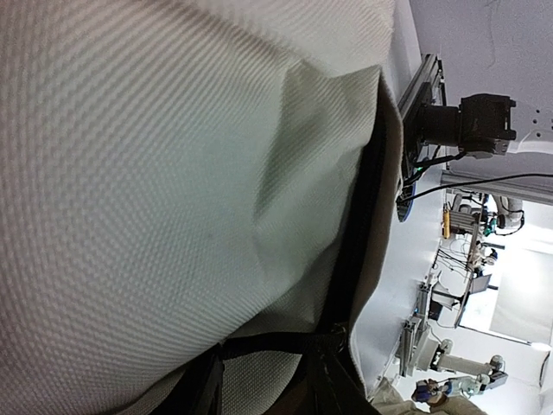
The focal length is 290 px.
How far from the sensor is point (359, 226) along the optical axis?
5.54 inches

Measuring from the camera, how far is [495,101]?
295 millimetres

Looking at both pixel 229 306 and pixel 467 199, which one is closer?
pixel 229 306

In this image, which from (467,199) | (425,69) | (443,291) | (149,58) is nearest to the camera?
(149,58)

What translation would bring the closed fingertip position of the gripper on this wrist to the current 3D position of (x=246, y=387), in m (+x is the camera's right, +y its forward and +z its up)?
(-0.009, 0.008, -0.022)

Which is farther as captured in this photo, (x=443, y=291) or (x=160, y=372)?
(x=443, y=291)

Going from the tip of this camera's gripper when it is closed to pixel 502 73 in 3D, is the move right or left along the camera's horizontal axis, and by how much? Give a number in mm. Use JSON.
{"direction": "right", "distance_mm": 437}

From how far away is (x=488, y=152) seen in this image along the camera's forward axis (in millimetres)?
314

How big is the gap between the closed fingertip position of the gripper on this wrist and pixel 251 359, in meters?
0.012

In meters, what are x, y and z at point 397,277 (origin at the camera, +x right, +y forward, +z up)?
(0.222, 0.467, -0.130)

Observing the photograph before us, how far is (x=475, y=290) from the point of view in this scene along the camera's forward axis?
2055mm

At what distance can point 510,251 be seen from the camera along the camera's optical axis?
11.189 feet

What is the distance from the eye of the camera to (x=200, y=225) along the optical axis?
7.3cm

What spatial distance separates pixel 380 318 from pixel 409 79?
15.57 inches

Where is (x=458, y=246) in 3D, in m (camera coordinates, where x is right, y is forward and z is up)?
(2.020, 2.676, -0.476)

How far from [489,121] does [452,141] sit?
69 mm

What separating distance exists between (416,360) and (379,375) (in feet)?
0.917

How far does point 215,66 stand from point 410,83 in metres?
0.454

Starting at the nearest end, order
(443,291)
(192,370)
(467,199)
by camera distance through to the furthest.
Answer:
1. (192,370)
2. (443,291)
3. (467,199)

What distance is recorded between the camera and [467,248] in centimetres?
258.4

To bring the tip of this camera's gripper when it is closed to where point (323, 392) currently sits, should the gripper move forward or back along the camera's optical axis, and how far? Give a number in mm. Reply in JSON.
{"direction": "back", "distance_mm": 25}

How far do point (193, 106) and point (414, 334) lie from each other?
819mm

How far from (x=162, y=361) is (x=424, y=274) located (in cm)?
80.1

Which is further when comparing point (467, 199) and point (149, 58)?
point (467, 199)

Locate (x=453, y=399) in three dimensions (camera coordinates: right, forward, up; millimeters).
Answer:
(565, 638, -606)

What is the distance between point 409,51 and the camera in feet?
1.301

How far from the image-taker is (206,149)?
0.069m
